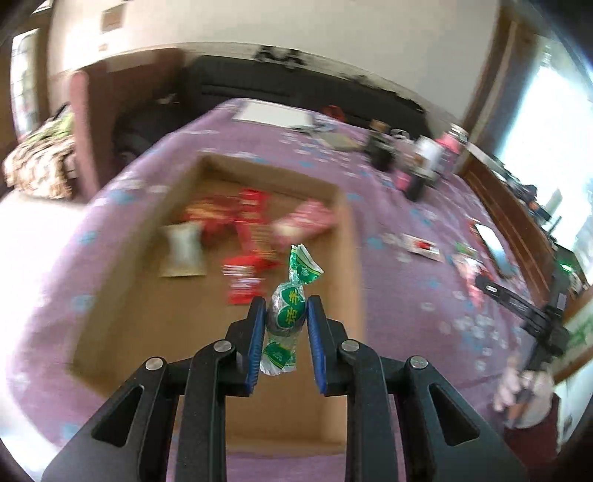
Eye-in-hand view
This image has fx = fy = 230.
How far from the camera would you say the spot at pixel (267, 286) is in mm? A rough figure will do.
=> In camera coordinates, the spot at pixel (267, 286) has a depth of 212 millimeters.
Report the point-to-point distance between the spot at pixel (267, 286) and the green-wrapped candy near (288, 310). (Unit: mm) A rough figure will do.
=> The distance of the spot at pixel (267, 286) from the green-wrapped candy near (288, 310) is about 105 millimeters.
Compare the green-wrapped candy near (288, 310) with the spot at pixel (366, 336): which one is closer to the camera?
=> The green-wrapped candy near (288, 310) and the spot at pixel (366, 336) differ in depth, and the closer of them is the green-wrapped candy near (288, 310).
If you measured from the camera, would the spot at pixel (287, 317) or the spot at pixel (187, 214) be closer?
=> When the spot at pixel (287, 317) and the spot at pixel (187, 214) are compared by distance to the camera, the closer is the spot at pixel (287, 317).
